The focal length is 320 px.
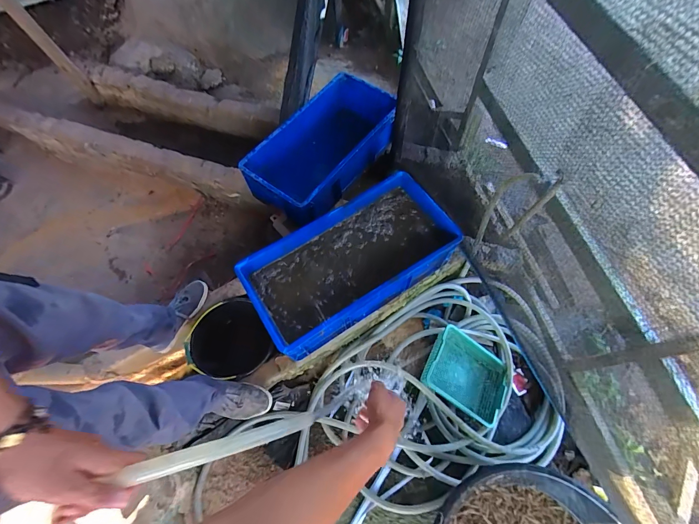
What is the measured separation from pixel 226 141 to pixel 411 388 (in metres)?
1.50

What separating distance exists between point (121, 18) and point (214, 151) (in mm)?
1136

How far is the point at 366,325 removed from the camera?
116.2cm

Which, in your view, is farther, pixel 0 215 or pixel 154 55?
pixel 154 55

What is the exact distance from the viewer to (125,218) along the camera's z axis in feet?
5.17

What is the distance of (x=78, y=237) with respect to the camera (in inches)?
60.24

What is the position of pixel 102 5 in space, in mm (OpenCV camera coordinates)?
(-1534, -1593, 2014)

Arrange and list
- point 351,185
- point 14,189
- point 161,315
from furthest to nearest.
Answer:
point 14,189, point 351,185, point 161,315

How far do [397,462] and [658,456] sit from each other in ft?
3.01

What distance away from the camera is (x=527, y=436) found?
106.8 centimetres

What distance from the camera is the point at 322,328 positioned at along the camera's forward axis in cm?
94.8

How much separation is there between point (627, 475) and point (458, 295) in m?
0.75

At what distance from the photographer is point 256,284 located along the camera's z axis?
107.0 cm

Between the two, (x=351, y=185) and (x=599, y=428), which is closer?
(x=599, y=428)

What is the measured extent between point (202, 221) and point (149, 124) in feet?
2.29

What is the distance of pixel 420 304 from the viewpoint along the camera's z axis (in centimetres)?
128.7

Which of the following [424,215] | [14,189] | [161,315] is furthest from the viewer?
[14,189]

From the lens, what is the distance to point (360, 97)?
149.2cm

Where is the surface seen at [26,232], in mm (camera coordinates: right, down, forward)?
(-1476, -133, 1482)

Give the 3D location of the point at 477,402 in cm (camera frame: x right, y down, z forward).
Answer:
(46.7, 51.1, 118.0)

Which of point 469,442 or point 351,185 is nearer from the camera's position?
point 469,442

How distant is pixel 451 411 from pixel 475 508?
0.26 metres

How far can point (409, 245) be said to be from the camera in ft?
3.64
